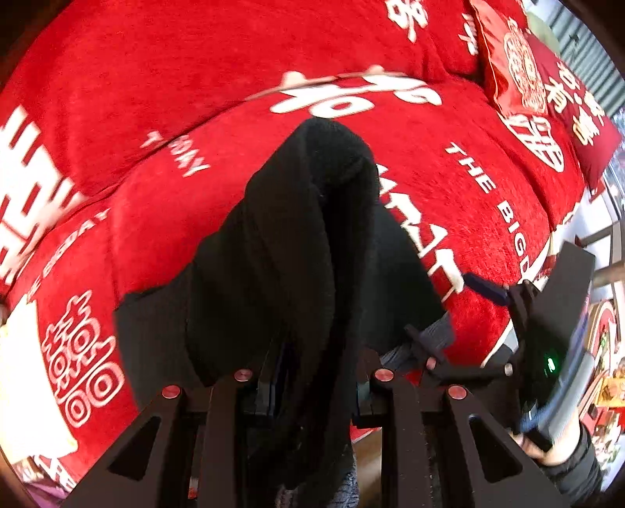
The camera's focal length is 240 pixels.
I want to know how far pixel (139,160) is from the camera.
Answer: Approximately 0.315 m.
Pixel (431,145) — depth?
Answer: Approximately 0.323 m.
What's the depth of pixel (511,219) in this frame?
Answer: Approximately 0.294 m.
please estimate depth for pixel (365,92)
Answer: Approximately 0.380 m.
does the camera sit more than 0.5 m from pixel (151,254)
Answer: Nope.
